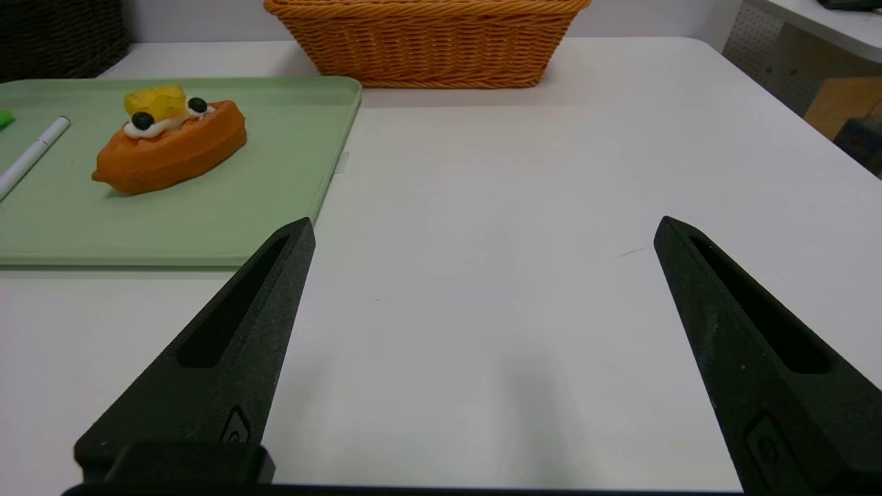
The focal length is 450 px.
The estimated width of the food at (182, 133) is 67 mm.
